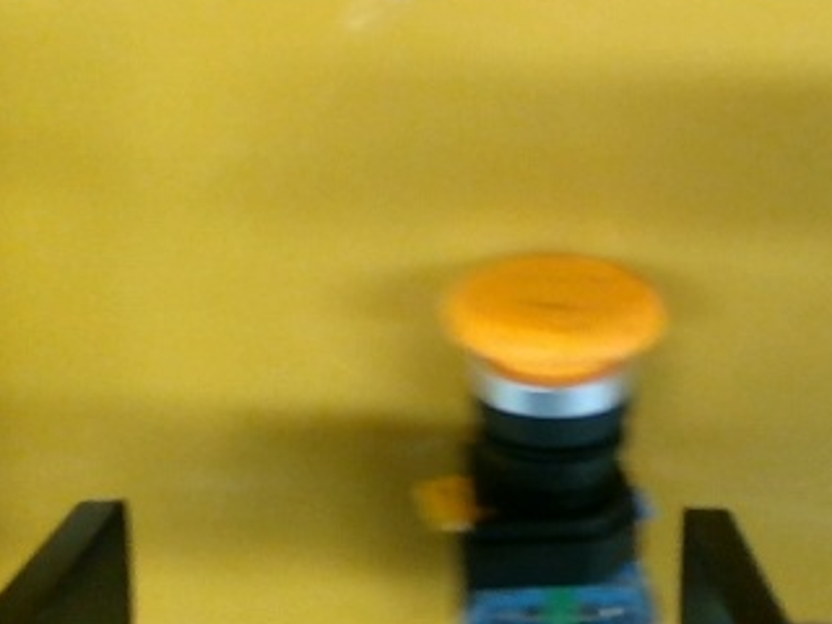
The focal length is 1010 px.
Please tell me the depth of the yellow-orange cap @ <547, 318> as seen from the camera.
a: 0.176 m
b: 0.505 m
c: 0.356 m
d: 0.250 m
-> a
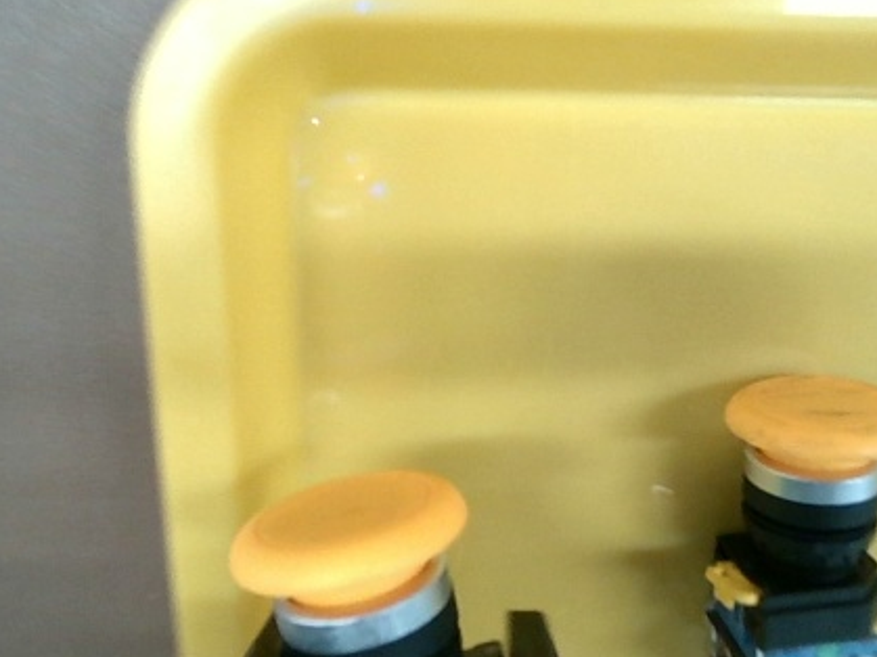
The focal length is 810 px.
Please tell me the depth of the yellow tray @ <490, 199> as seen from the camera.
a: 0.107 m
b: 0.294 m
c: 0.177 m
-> c
